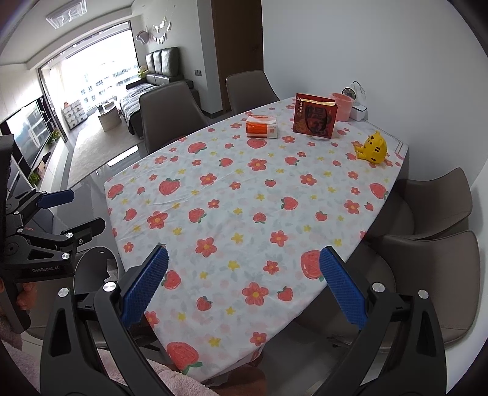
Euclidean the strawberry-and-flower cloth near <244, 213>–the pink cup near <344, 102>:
79.0 cm
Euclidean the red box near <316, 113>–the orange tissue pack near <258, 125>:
24.6 cm
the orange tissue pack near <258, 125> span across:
12.7 cm
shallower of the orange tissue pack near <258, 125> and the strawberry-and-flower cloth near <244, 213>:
The strawberry-and-flower cloth
